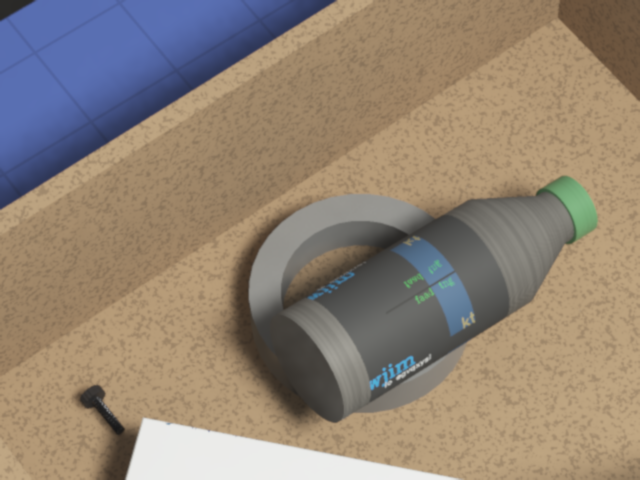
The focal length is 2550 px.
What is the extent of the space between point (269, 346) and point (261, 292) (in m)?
0.029

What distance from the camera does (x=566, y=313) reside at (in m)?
1.226

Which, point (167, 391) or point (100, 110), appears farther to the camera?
point (100, 110)

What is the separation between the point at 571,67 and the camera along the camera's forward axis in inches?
51.04

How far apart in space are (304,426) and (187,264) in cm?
10.5

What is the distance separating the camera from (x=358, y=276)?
3.756 ft

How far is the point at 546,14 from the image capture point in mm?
1301

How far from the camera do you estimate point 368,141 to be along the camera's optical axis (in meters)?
1.276

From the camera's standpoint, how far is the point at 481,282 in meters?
1.150

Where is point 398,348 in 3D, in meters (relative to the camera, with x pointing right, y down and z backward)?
(0.035, 0.048, -1.133)

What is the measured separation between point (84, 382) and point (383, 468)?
0.159 meters

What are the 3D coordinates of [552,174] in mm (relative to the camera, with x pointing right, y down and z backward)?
(115, -32, -1265)

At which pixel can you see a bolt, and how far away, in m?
(96, 401), 1.197 m

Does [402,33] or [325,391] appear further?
[402,33]

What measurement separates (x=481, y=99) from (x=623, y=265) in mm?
117

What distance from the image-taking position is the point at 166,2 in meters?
1.323

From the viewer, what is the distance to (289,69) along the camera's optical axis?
1172 millimetres

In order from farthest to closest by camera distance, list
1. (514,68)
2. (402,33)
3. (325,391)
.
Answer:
(514,68) → (402,33) → (325,391)
